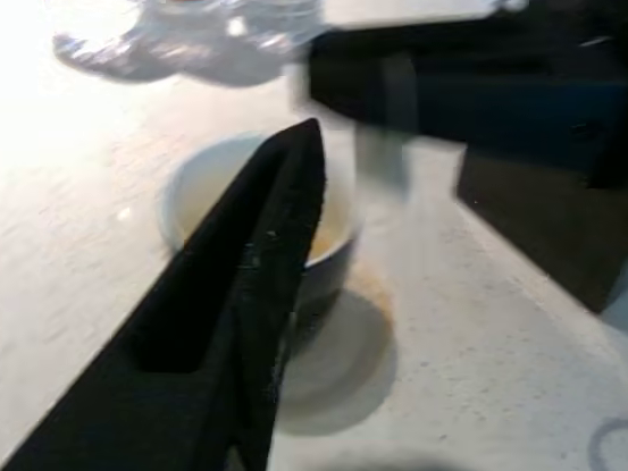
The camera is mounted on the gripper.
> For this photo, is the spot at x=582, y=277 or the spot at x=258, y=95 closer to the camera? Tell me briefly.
Should be the spot at x=582, y=277.
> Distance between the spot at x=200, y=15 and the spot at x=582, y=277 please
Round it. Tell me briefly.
Close to 13 inches.
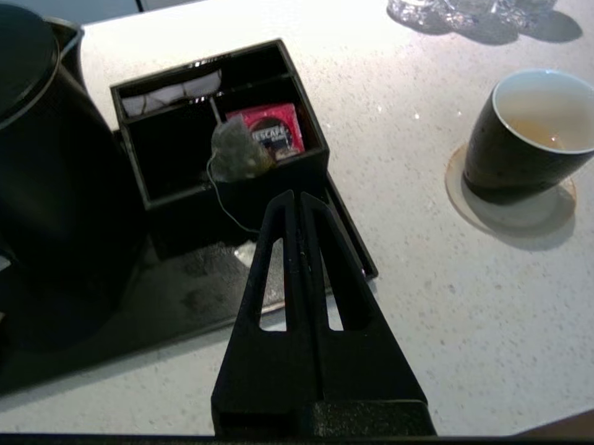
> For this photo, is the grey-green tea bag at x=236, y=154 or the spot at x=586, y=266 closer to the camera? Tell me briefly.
Should be the grey-green tea bag at x=236, y=154.
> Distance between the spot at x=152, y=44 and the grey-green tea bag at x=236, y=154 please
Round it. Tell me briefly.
Close to 12 inches.
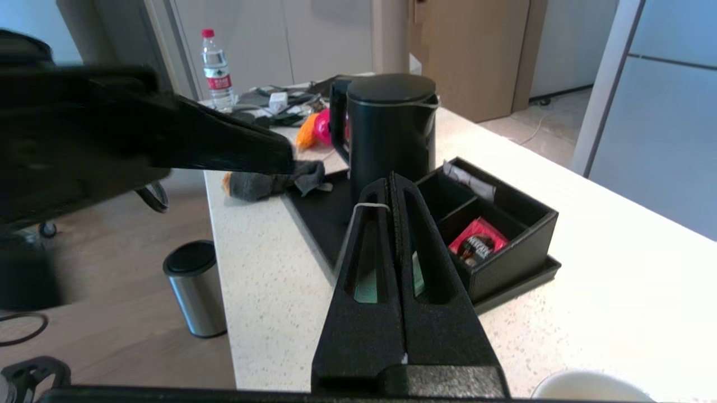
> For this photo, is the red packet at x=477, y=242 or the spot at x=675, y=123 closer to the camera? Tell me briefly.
Should be the red packet at x=477, y=242.
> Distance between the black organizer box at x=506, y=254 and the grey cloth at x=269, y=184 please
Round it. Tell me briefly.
Close to 16 inches.
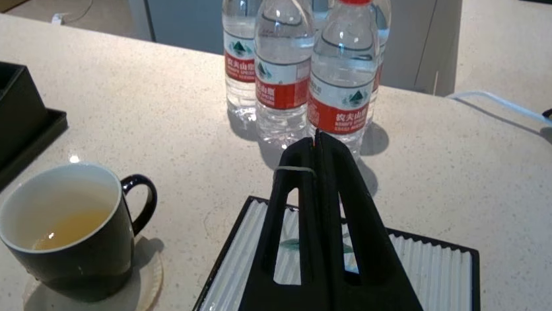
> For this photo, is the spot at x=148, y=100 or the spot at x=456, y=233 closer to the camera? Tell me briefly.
Should be the spot at x=456, y=233.
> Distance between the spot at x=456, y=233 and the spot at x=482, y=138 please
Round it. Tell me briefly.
Close to 6 inches.
